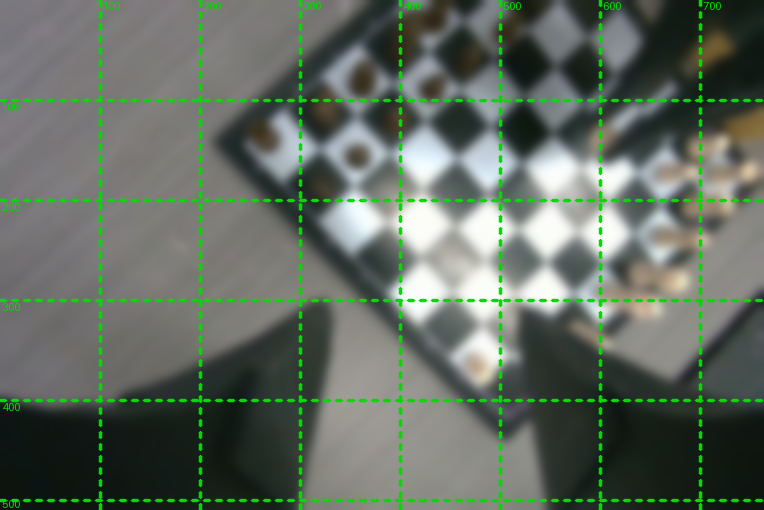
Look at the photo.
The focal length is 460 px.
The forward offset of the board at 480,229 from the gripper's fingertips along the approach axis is 5 in.
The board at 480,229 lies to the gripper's right.
